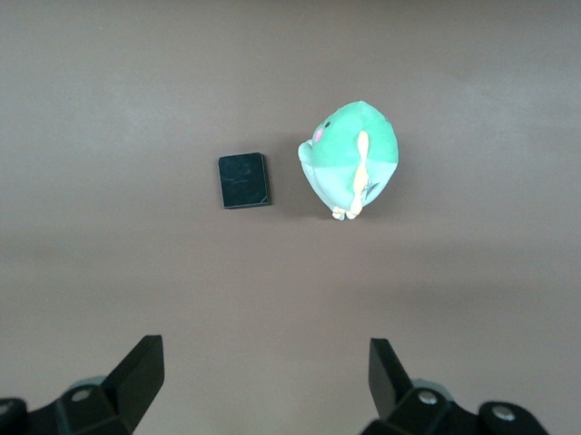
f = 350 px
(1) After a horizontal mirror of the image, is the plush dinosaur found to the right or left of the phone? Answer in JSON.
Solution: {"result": "left"}
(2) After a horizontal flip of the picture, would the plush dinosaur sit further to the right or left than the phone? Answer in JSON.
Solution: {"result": "left"}
